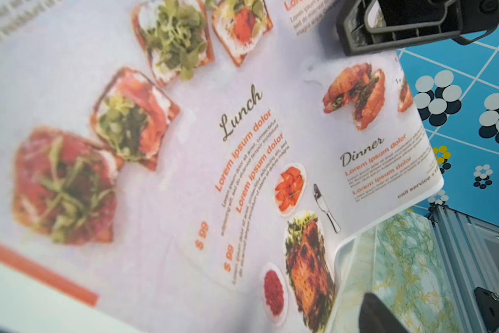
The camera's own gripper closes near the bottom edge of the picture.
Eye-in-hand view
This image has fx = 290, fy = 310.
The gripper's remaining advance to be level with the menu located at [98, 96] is 0.7 cm.
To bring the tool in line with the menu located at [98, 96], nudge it left.
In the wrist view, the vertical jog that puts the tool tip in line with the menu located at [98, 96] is 6.5 cm up.
